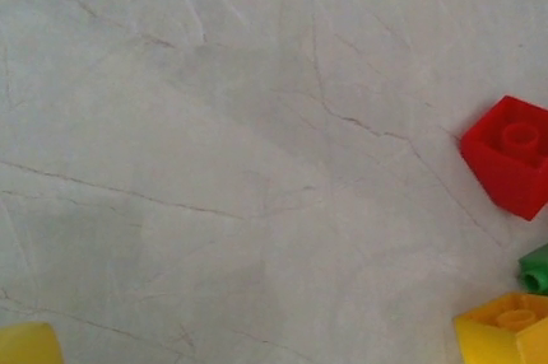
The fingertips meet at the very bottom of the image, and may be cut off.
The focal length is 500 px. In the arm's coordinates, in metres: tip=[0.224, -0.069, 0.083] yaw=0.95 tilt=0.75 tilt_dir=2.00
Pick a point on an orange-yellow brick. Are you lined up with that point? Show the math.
Orange-yellow brick: at (518, 362)
Spot straight below the gripper: (215, 309)
Gap right in the picture ≈ 0.091 m
Gap up in the picture ≈ -0.019 m
Picture right, in the arm's axes = (cos(yaw), sin(yaw)) = (cos(0.95), sin(0.95)) = (0.582, 0.813)
Picture up, in the arm's axes = (-sin(yaw), cos(yaw)) = (-0.813, 0.582)
Move = gap right · picture right + gap up · picture up = 0.091 · (0.582, 0.813) + (-0.019) · (-0.813, 0.582) = (0.068, 0.063) m
Target = tip + move = (0.224, -0.069) + (0.068, 0.063) = (0.292, -0.006) m
Distance to move = √(0.068² + 0.063²) = 0.093 m
Lined up (within 0.02 m)? 0.093 ≥ 0.02, so no
